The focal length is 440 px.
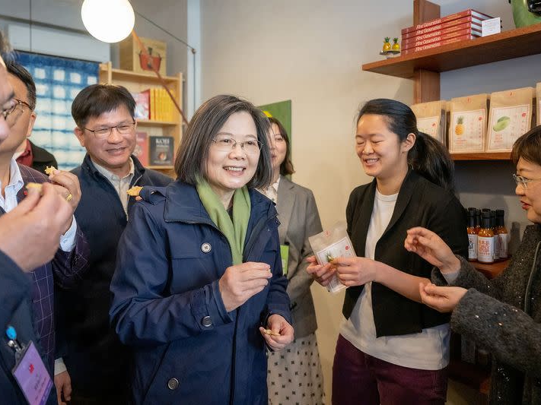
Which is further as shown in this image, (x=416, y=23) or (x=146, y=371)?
(x=416, y=23)

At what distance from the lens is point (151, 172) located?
220 centimetres

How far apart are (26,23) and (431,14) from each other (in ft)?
15.4

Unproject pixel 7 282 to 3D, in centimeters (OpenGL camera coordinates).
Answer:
(-42, -13, -69)

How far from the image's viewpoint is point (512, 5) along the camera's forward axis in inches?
76.3

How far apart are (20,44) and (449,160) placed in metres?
4.65

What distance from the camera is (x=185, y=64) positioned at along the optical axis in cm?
473

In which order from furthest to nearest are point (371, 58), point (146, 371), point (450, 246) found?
point (371, 58)
point (450, 246)
point (146, 371)

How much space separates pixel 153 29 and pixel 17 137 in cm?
423

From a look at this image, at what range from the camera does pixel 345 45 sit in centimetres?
310

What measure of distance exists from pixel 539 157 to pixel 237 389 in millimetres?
1153

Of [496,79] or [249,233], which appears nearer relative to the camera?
[249,233]

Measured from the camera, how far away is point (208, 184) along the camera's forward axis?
58.1 inches

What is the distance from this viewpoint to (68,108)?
16.0 feet

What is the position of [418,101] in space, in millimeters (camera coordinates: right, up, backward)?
(792, 544, -2400)

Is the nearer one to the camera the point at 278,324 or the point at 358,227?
the point at 278,324

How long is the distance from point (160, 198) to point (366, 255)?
3.35 ft

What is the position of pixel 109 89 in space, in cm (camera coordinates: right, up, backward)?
(-74, 52, -201)

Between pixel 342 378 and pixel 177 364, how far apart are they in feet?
3.21

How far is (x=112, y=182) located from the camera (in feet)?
6.64

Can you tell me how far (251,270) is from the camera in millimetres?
1237

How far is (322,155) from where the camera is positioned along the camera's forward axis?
332 centimetres

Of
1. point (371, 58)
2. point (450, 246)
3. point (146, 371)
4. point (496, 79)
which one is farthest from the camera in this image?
point (371, 58)
